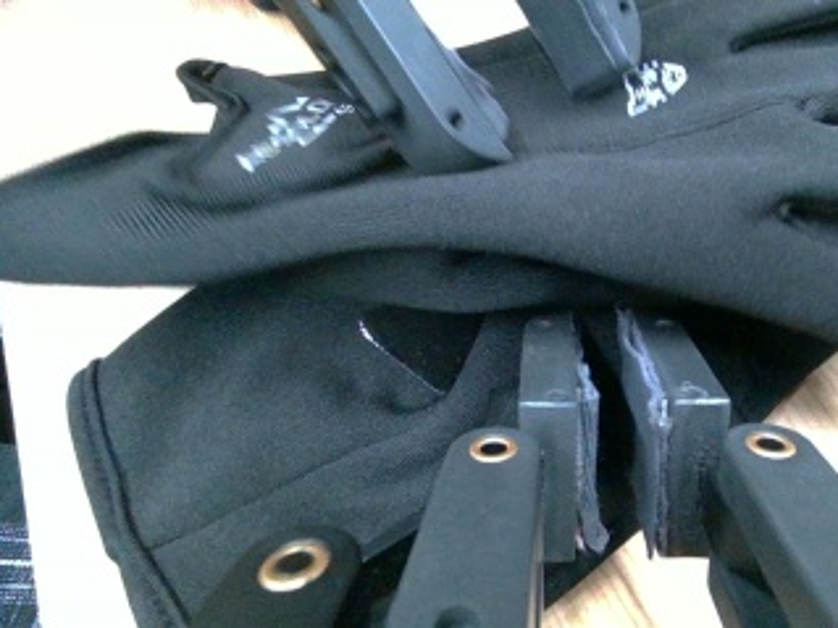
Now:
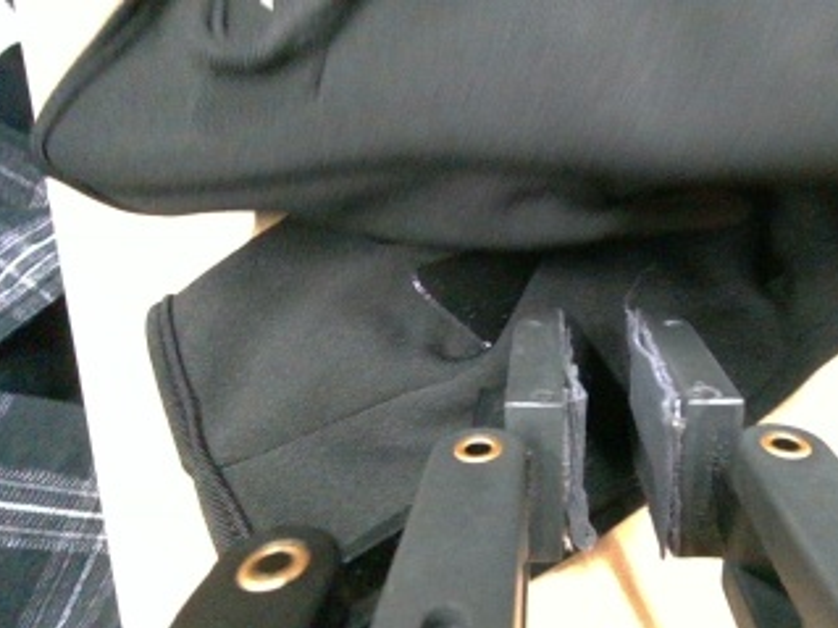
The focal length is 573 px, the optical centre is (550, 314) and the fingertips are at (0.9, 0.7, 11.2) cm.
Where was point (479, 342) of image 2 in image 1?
[433, 390]
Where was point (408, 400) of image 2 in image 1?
[359, 458]
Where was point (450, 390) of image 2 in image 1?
[404, 444]
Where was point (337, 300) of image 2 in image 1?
[278, 355]
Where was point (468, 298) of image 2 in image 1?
[419, 343]
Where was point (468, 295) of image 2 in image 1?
[418, 340]
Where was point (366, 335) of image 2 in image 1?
[310, 390]
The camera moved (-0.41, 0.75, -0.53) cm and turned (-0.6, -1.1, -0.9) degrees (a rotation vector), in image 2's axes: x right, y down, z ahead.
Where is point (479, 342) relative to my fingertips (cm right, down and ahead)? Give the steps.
Same point in image 1: (433, 390)
Lens distortion: small
Without the rotation = (433, 390) rotated by (0.6, 1.1, 0.9) degrees = (443, 382)
Disparity in y = 382 - 342 = 40 px
Pixels from centre = 382 - 314 = 68 px
Depth = (focal length * move down - pixels from centre * move ahead) / disparity = (573 * 0.75 - 68 * (-0.53)) / 40 = (429.75 - (-36.04)) / 40 = 465.79 / 40 = 11.6 cm
Right of the camera = (x - centre x) * depth / focal length = (479 - 550) * 11.6 / 573 = -1.4 cm
Down from the camera = (y - centre y) * depth / focal length = (342 - 314) * 11.6 / 573 = 0.6 cm
Offset = (right, down, depth) - fingertips = (-1.4, 0.6, 11.6) - (0.9, 0.7, 11.2) = (-2.3, -0.1, 0.4) cm
Would closing now pinch that exact spot? maybe
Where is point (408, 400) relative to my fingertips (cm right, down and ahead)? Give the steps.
Same point in image 1: (359, 458)
Lens distortion: small
Without the rotation = (359, 458) rotated by (0.6, 1.1, 0.9) degrees = (369, 448)
Disparity in y = 448 - 400 = 48 px
Pixels from centre = 448 - 314 = 134 px
Depth = (focal length * move down - pixels from centre * move ahead) / disparity = (573 * 0.75 - 134 * (-0.53)) / 48 = (429.75 - (-71.02)) / 48 = 500.77 / 48 = 10.4 cm
Right of the camera = (x - centre x) * depth / focal length = (408 - 550) * 10.4 / 573 = -2.6 cm
Down from the camera = (y - centre y) * depth / focal length = (400 - 314) * 10.4 / 573 = 1.6 cm
Offset = (right, down, depth) - fingertips = (-2.6, 1.6, 10.4) - (0.9, 0.7, 11.2) = (-3.5, 0.9, -0.8) cm
Would closing now pinch that exact spot? maybe
